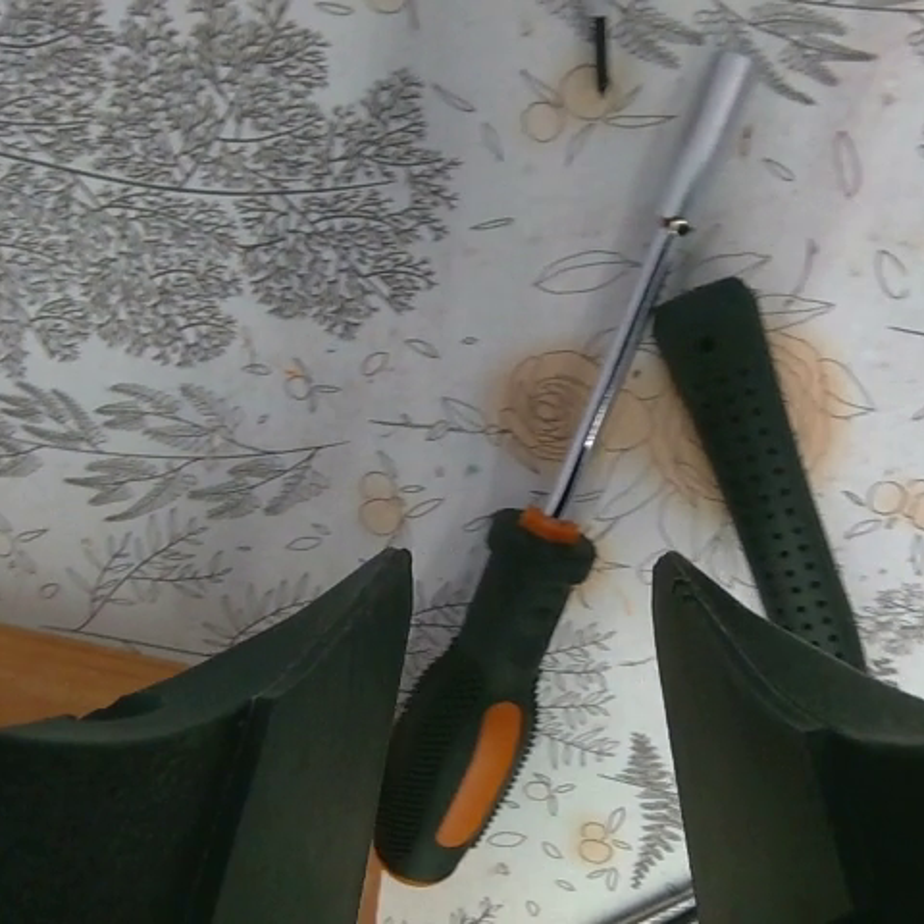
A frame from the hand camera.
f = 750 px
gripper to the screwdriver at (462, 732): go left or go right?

left

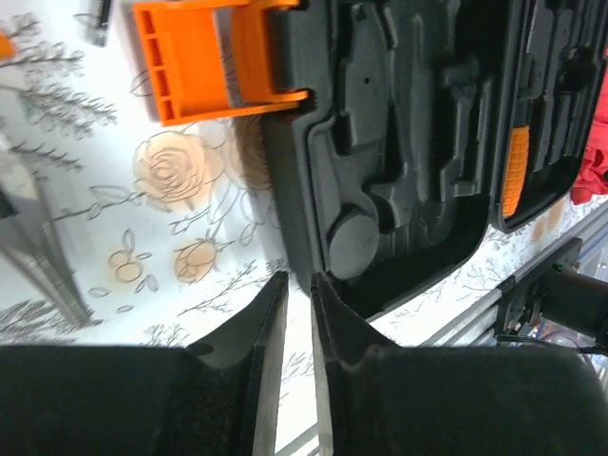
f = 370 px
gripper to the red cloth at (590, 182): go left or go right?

right

